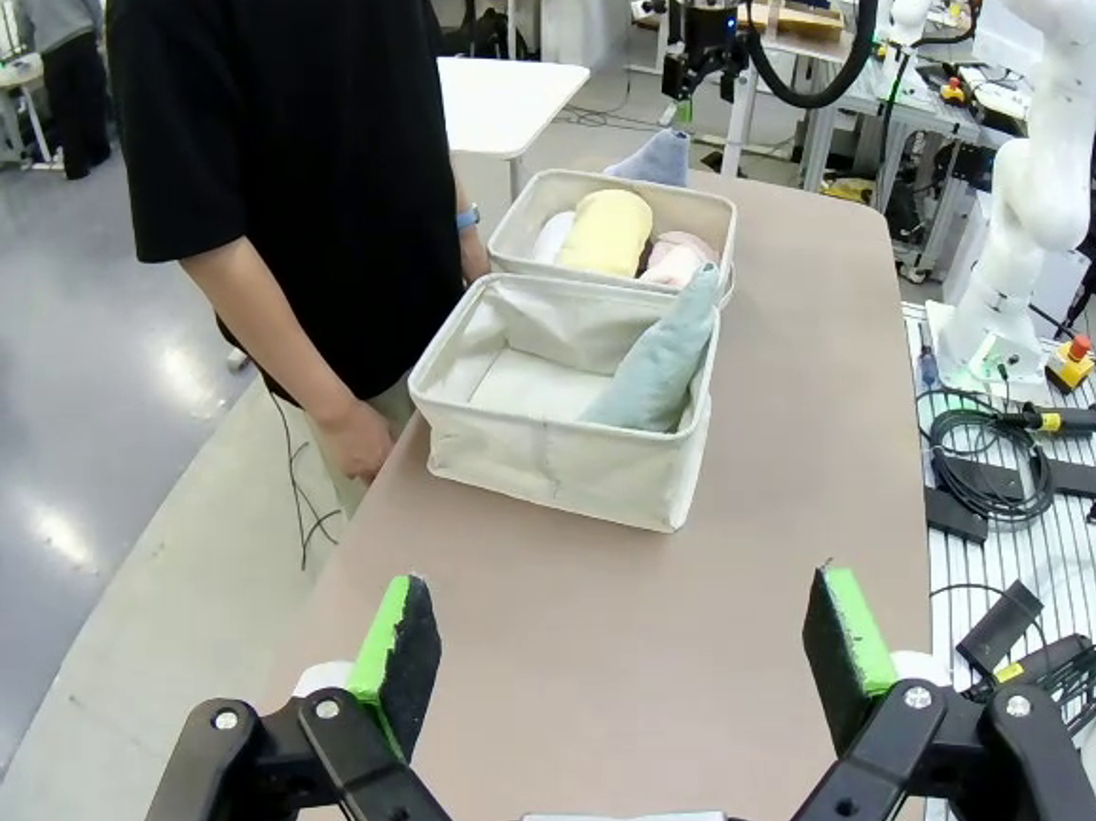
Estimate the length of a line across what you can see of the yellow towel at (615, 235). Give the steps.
Actual size: about 9.3 cm
Opposite edges: (575, 221), (643, 246)
Apparent size = sqrt((643 - 575)^2 + (246 - 221)^2) = 72 px
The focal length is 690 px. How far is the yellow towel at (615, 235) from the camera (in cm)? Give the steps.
Depth = focal length * actual size / apparent size = 690 * 9.3 / 72 = 89.1 cm
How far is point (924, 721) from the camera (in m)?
0.090
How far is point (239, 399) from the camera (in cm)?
199.8
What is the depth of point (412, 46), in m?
0.670
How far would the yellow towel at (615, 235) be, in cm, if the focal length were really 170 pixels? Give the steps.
Depth = focal length * actual size / apparent size = 170 * 9.3 / 72 = 22.0 cm
